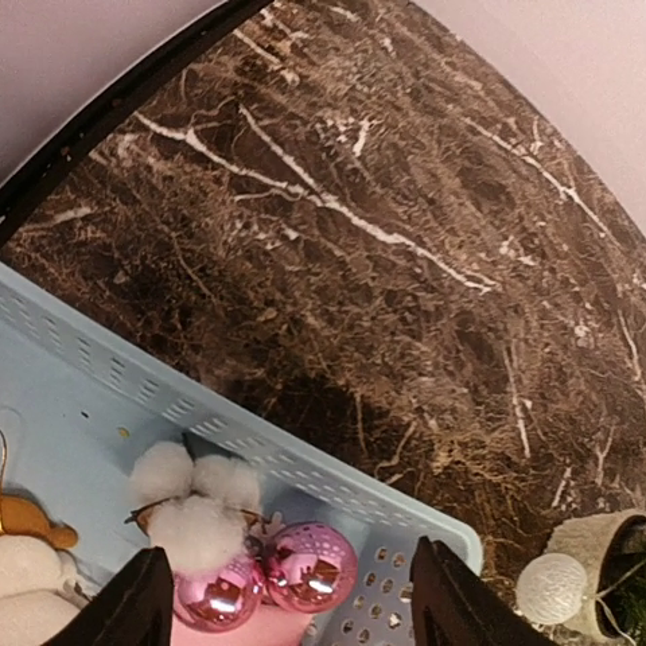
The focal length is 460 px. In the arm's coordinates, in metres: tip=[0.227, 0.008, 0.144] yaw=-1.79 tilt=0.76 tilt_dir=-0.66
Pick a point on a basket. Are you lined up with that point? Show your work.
Basket: at (80, 400)
Where the gripper would land if lowered straight down: (210, 513)
Error right in the image ≈ -0.056 m
Error up in the image ≈ 0.047 m
Image right, in the arm's axes = (cos(yaw), sin(yaw)) = (cos(-1.79), sin(-1.79)) = (-0.217, -0.976)
Image up, in the arm's axes = (-sin(yaw), cos(yaw)) = (0.976, -0.217)
Move = error right × image right + error up × image up = -0.056 × (-0.217, -0.976) + 0.047 × (0.976, -0.217) = (0.058, 0.044) m
New position = tip + move = (0.227, 0.008) + (0.058, 0.044) = (0.285, 0.052) m
Length of the move = √(0.058² + 0.044²) = 0.073 m
Lined up (within 0.02 m)? 0.073 ≥ 0.02, so no
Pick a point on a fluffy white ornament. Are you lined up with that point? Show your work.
Fluffy white ornament: at (552, 582)
Where the gripper would land if lowered straight down: (210, 513)
Error right in the image ≈ 0.213 m
Error up in the image ≈ -0.076 m
Image right, in the arm's axes = (cos(yaw), sin(yaw)) = (cos(-1.79), sin(-1.79)) = (-0.217, -0.976)
Image up, in the arm's axes = (-sin(yaw), cos(yaw)) = (0.976, -0.217)
Move = error right × image right + error up × image up = 0.213 × (-0.217, -0.976) + (-0.076) × (0.976, -0.217) = (-0.120, -0.191) m
New position = tip + move = (0.227, 0.008) + (-0.120, -0.191) = (0.107, -0.183) m
Length of the move = √((-0.120)² + (-0.191)²) = 0.226 m
Lined up (within 0.02 m)? 0.226 ≥ 0.02, so no
